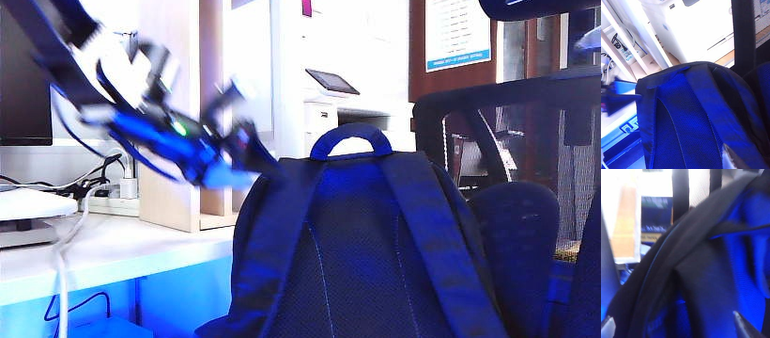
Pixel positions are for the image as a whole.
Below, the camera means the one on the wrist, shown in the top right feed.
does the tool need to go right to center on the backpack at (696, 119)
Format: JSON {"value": true}
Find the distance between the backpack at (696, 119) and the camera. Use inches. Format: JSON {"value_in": 16.1}
